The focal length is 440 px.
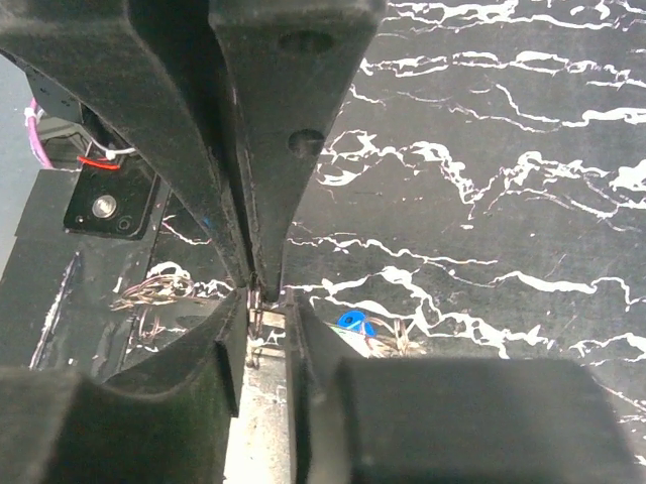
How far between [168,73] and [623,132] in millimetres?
379

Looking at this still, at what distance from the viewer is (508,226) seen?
0.32 meters

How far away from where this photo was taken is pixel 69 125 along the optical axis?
1.219 feet

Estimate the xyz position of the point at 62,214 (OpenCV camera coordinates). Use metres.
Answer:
(-0.218, -0.023, 0.348)

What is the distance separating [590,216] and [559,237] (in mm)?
28

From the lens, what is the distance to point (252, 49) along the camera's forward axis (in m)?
0.06

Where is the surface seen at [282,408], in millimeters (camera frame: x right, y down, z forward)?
(-27, 110, 284)

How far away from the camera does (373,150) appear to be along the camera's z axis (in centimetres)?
35.3

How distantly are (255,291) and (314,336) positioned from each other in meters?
0.06

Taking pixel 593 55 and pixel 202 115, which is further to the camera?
pixel 593 55

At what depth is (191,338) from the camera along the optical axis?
96mm

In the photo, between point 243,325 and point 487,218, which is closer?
point 243,325

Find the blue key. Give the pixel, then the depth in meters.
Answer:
[351, 323], 0.303 meters

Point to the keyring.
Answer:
(255, 314)

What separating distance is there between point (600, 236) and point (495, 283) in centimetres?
8.2

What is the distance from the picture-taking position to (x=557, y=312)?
0.30 meters

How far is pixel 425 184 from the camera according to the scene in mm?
340

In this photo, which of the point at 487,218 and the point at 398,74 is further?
the point at 398,74

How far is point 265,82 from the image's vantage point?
0.07 meters
